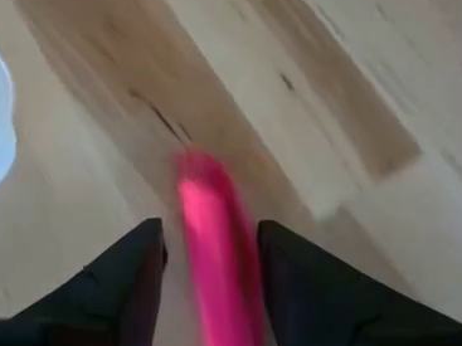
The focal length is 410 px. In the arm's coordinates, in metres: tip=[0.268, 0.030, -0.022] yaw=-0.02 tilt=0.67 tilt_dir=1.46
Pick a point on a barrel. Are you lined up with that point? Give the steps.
Barrel: at (204, 224)
Where the gripper would land if lowered vertically: (214, 242)
Gap right in the picture ≈ -0.004 m
Gap up in the picture ≈ 0.002 m
Picture right, in the arm's axes = (cos(yaw), sin(yaw)) = (cos(-0.02), sin(-0.02)) = (1.000, -0.020)
Picture up, in the arm's axes = (-sin(yaw), cos(yaw)) = (0.020, 1.000)
Move = gap right × picture right + gap up × picture up = -0.004 × (1.000, -0.020) + 0.002 × (0.020, 1.000) = (-0.004, 0.002) m
New position = tip + move = (0.268, 0.030) + (-0.004, 0.002) = (0.264, 0.032) m
Distance to move = √((-0.004)² + 0.002²) = 0.004 m
Lined up (within 0.02 m)? 0.004 < 0.02, so yes
